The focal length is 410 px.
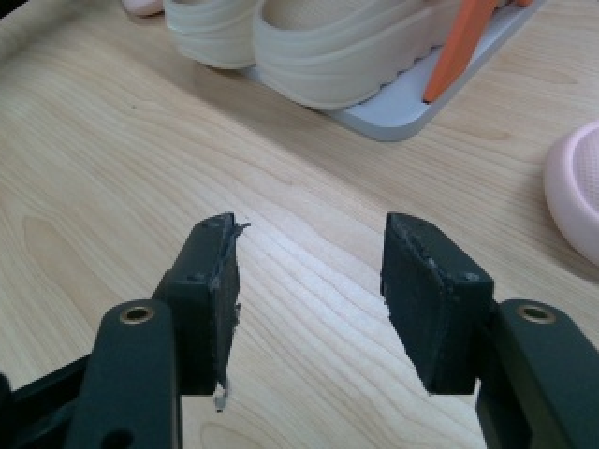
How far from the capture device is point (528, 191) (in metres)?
0.218

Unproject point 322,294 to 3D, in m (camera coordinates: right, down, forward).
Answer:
(0.012, 0.036, 0.208)

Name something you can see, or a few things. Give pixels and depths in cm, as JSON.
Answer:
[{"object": "beige slippers", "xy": [322, 36], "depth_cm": 22.2}, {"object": "table", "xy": [51, 169], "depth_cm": 30.1}]

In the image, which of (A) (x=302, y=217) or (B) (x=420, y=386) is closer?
(B) (x=420, y=386)

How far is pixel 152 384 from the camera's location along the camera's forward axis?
55mm

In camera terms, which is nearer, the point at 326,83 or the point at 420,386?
the point at 420,386

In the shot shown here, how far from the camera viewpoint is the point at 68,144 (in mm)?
312

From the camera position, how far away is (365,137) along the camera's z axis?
0.258m

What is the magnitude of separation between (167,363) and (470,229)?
0.188 metres

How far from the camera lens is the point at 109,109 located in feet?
1.069

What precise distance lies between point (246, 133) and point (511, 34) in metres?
0.192

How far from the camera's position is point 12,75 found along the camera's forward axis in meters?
0.387

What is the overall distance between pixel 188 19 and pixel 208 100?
0.191 ft

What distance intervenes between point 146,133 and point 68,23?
9.16 inches

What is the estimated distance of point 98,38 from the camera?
391 millimetres

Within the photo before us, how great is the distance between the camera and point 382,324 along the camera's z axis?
19.5 centimetres

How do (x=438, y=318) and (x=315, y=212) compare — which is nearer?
(x=438, y=318)

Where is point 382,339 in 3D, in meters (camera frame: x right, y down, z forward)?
(0.039, 0.054, 0.191)
